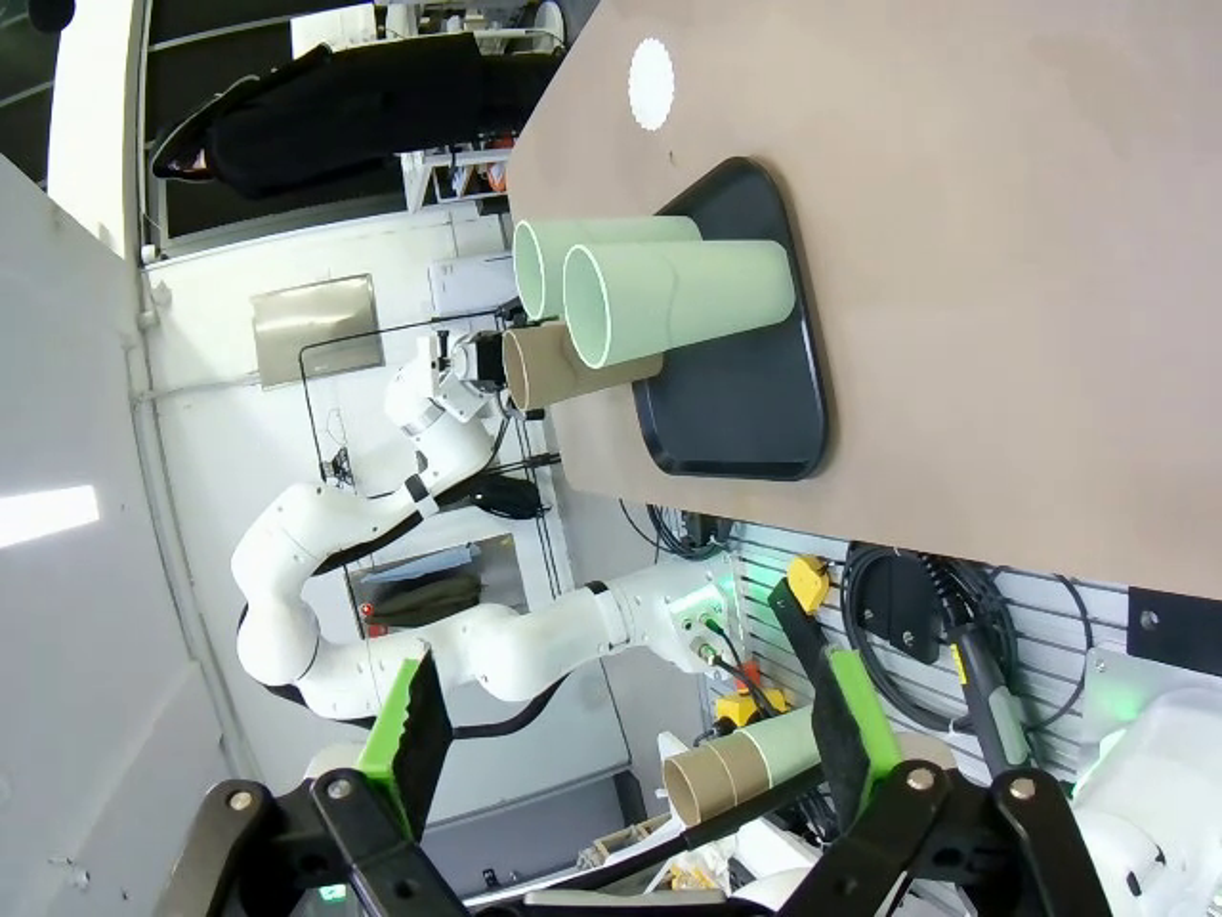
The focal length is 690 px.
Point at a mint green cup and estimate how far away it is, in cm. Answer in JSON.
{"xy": [638, 297], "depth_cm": 43.8}
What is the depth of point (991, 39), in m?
0.275
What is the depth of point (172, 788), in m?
2.604
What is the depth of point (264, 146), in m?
1.973
